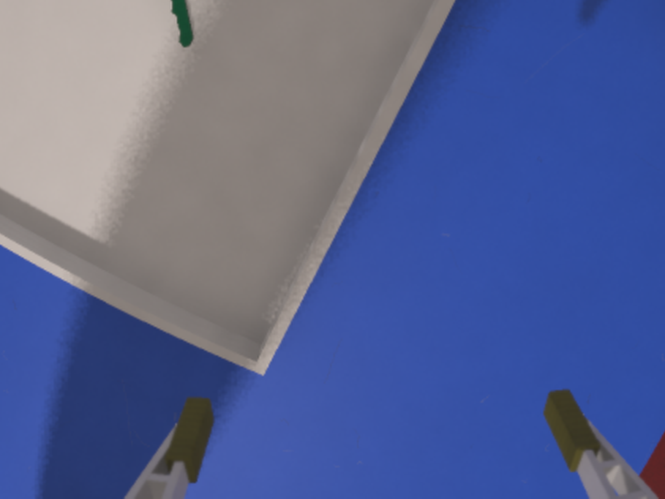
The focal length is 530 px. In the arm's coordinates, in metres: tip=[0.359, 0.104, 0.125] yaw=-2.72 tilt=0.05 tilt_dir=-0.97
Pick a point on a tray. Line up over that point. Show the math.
Tray: pixel (149, 125)
Spot straight below the gripper: (365, 240)
Gap right in the picture ~ -0.099 m
Gap up in the picture ~ 0.056 m
Picture right, in the arm's axes = (cos(yaw), sin(yaw)) = (cos(-2.72), sin(-2.72)) = (-0.912, -0.409)
Picture up, in the arm's axes = (-sin(yaw), cos(yaw)) = (0.409, -0.912)
Move = gap right * picture right + gap up * picture up = -0.099 * (-0.912, -0.409) + 0.056 * (0.409, -0.912) = (0.113, -0.011) m
New position = tip + move = (0.359, 0.104) + (0.113, -0.011) = (0.472, 0.093) m
Length of the move = sqrt(0.113**2 + (-0.011)**2) = 0.114 m
Lined up to begin with (within 0.02 m)? 0.114 >= 0.02, so no
